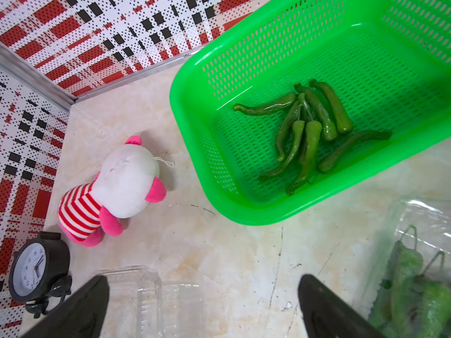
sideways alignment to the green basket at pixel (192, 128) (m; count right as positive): -0.013
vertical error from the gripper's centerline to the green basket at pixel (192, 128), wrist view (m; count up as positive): 0.016
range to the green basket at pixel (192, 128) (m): 0.281
